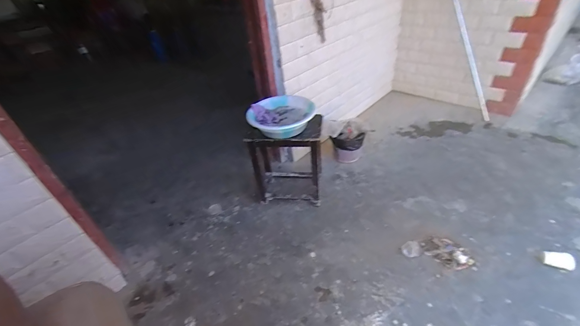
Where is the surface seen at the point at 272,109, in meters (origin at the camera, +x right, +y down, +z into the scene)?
(-0.090, -0.279, 1.463)

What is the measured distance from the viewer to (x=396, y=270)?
1270 millimetres

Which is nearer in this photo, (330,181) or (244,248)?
(244,248)

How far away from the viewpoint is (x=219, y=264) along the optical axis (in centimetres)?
134.6

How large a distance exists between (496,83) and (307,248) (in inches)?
75.99

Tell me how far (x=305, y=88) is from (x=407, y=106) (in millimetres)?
1097

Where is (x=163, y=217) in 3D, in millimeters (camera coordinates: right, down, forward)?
(-692, 297, 1536)

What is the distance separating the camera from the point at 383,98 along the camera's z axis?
252.9 centimetres

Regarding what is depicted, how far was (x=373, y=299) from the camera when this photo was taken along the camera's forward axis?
1185mm

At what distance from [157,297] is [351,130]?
1.37 meters

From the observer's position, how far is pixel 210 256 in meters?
1.37

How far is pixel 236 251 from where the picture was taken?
140.9 centimetres

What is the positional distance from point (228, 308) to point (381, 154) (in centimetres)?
143.4

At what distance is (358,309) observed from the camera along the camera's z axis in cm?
116.1

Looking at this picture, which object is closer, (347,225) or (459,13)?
(347,225)

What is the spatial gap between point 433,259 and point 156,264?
1.30m

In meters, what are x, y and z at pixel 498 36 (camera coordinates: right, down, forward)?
(1.470, -0.890, 1.970)

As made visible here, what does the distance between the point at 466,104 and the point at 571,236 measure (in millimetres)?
1225

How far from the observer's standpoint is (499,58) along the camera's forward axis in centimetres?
202.9

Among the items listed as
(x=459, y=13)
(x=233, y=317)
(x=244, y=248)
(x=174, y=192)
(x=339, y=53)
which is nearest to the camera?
(x=233, y=317)

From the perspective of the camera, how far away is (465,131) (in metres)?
2.09

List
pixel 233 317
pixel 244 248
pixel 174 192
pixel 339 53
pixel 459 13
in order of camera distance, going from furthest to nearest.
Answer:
pixel 459 13 → pixel 339 53 → pixel 174 192 → pixel 244 248 → pixel 233 317

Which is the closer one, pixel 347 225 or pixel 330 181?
pixel 347 225
